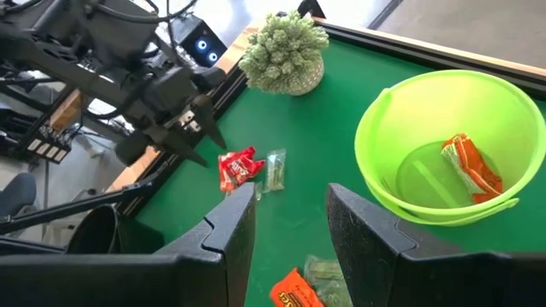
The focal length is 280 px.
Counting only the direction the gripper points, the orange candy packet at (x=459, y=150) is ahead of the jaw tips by 20 cm.
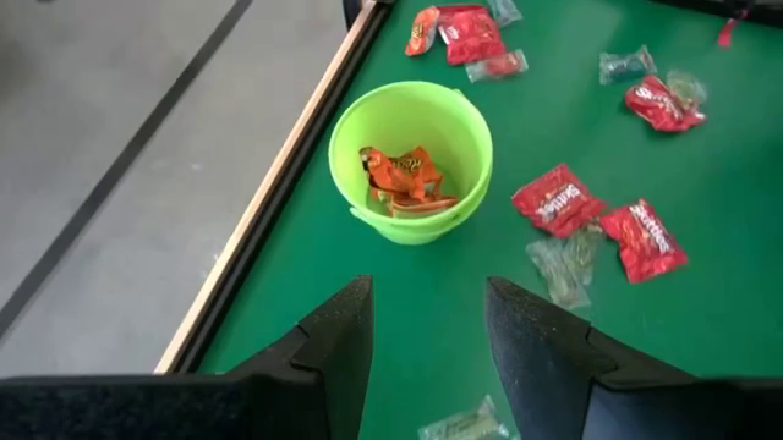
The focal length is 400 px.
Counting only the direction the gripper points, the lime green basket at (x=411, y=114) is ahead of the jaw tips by 33 cm.
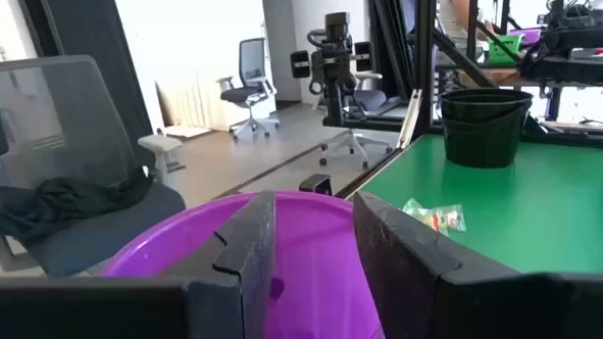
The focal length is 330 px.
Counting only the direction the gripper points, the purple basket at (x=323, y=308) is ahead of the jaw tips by 10 cm.
